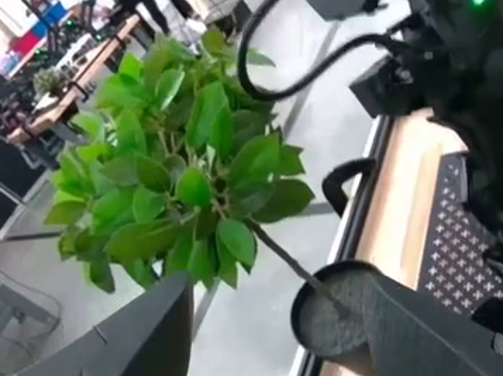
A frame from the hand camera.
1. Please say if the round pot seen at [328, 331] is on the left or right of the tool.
right
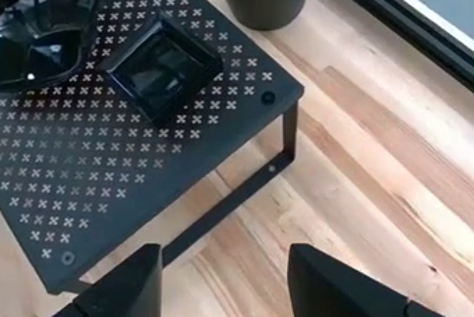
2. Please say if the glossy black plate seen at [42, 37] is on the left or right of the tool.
left
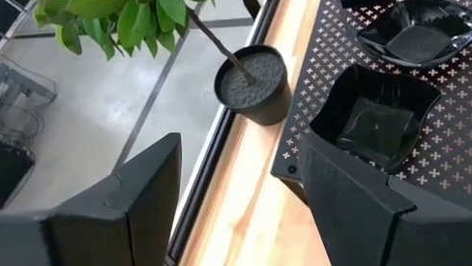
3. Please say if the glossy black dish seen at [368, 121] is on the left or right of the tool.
right
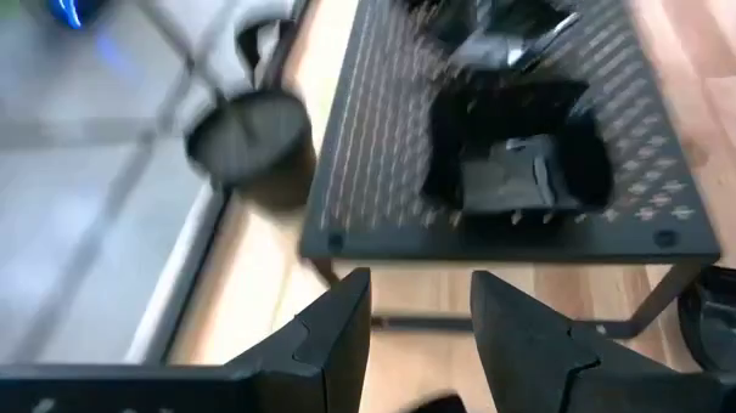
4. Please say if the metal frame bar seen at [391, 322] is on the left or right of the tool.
left
